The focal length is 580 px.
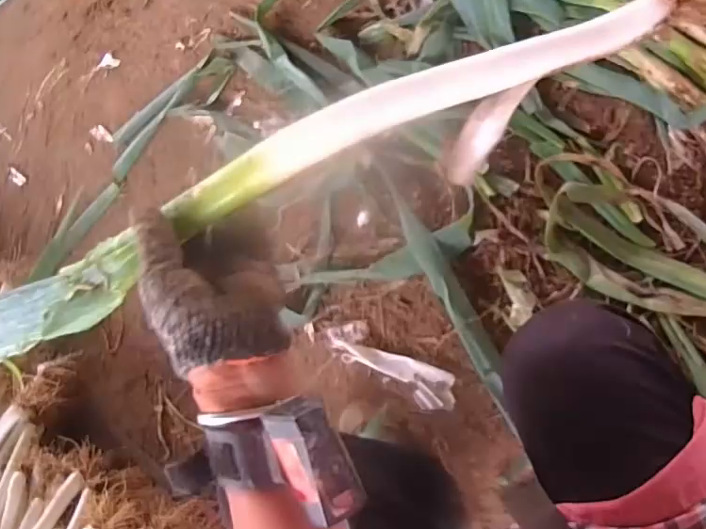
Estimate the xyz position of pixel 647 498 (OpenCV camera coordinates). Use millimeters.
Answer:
(188, 160, 326)

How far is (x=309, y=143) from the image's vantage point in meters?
0.32

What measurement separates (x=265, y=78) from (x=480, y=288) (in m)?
0.52

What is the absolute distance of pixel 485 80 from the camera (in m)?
0.30

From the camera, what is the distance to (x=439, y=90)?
0.994 ft

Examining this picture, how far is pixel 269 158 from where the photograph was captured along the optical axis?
324 millimetres

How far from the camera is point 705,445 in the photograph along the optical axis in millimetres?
332

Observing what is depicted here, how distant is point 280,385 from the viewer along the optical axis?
315 mm

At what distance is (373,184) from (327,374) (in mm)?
282

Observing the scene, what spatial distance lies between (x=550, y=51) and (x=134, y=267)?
276 mm

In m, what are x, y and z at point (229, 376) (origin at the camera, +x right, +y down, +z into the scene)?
(-0.068, 0.061, 0.308)

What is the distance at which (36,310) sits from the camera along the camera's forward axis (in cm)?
37.3

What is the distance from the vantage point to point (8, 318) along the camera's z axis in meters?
0.39

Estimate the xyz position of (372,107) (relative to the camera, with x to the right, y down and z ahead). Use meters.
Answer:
(0.010, -0.087, 0.311)

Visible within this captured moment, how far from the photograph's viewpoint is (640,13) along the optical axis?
276 millimetres
